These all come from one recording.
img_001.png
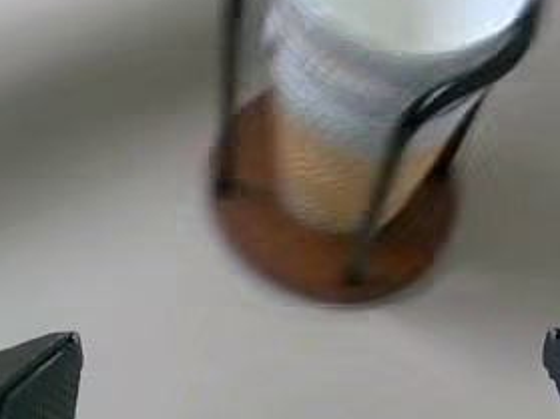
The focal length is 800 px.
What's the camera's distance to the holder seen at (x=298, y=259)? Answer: Roughly 32.0 cm.
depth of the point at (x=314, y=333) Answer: Roughly 31.2 cm.
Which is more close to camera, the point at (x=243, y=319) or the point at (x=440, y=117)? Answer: The point at (x=440, y=117).
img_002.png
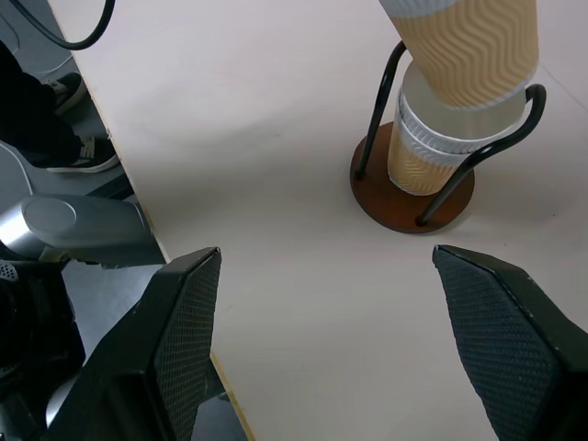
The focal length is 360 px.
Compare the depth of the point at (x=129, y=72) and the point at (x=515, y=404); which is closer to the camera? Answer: The point at (x=515, y=404).
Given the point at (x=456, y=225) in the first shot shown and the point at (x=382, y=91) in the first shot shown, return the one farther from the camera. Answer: The point at (x=456, y=225) in the first shot shown.
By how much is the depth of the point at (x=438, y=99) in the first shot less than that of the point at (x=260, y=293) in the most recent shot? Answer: 7.7 cm.
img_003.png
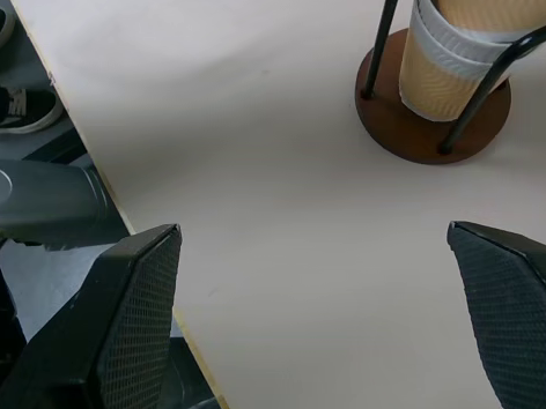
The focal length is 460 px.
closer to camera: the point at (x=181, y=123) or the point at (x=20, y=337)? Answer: The point at (x=181, y=123).
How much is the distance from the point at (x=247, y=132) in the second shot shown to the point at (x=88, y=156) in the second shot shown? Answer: Roughly 103.2 cm.
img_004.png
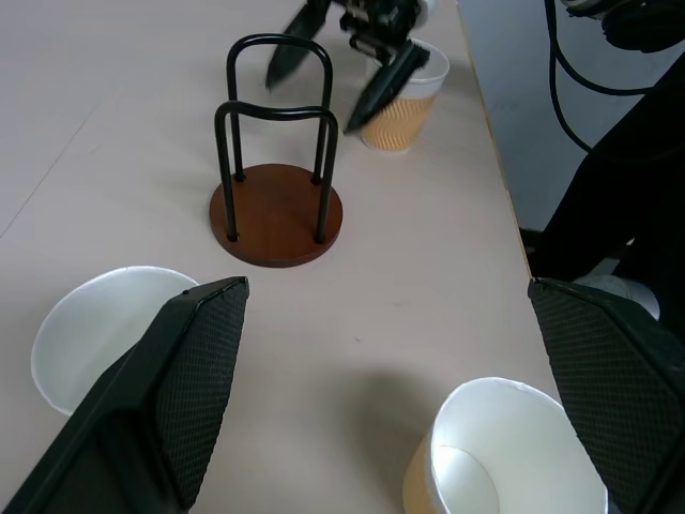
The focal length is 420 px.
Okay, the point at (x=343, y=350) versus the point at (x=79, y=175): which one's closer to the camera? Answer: The point at (x=343, y=350).
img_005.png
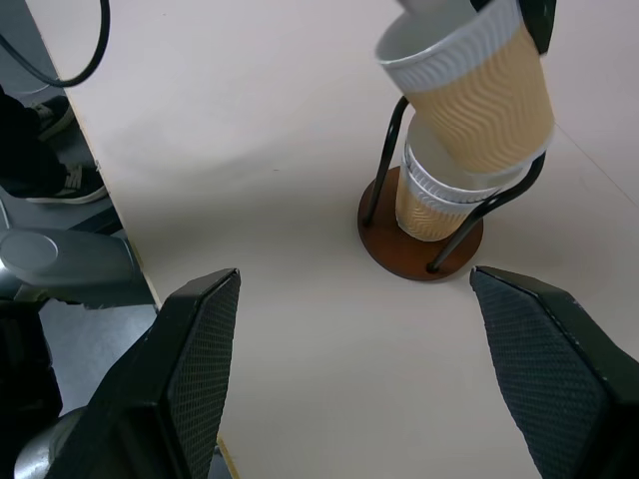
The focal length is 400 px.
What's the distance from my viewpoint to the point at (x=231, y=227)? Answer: Roughly 34.6 cm.
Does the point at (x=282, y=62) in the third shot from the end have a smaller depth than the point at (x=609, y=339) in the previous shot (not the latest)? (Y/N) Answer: N.
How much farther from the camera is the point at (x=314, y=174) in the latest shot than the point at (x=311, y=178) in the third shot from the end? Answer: 4.8 cm.
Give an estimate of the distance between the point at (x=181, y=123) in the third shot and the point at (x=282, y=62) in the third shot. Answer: Roughly 8.9 cm.
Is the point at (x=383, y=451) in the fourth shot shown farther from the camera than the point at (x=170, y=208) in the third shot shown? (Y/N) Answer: N.
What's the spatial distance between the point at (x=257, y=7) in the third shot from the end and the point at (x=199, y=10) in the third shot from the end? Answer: Roughly 4.7 cm.
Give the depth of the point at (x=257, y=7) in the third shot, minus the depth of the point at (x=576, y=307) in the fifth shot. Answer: 28.2 cm.
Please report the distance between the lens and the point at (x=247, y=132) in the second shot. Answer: Roughly 35.4 cm.
